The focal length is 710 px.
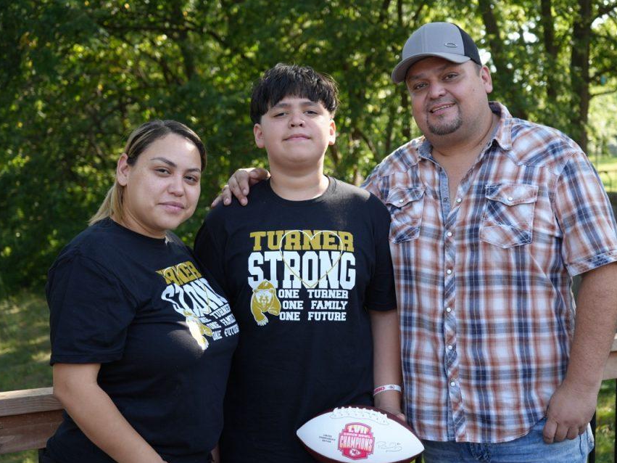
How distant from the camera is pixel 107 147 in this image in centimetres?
1190

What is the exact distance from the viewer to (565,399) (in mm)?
2441

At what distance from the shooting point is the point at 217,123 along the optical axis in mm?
8786

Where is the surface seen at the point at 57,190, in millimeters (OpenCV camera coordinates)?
(-3753, -613, 10669)

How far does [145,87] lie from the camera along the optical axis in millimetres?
11453

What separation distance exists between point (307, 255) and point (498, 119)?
0.99 meters

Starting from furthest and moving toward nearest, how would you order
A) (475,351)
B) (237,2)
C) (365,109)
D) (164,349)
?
(237,2)
(365,109)
(475,351)
(164,349)

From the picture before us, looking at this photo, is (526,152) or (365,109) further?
(365,109)

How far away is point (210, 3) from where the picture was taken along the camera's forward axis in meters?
10.6

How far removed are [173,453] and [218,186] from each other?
7485 millimetres

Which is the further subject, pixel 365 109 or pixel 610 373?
pixel 365 109

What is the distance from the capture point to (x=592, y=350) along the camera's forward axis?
95.7 inches

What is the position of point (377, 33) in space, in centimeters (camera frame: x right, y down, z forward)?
(89, -256, 909)

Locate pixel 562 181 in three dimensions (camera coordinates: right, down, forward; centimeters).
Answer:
(91, -18, 250)

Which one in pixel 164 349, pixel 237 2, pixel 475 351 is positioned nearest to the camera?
pixel 164 349

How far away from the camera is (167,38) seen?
37.7 ft

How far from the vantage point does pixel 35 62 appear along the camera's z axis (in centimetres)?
893

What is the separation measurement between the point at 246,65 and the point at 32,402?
8.87 metres

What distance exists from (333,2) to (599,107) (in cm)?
1741

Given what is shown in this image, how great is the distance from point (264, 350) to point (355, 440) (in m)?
0.43

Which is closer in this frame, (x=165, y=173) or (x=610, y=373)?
(x=165, y=173)

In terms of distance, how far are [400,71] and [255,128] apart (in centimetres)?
64

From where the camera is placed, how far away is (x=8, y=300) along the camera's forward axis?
12712 mm
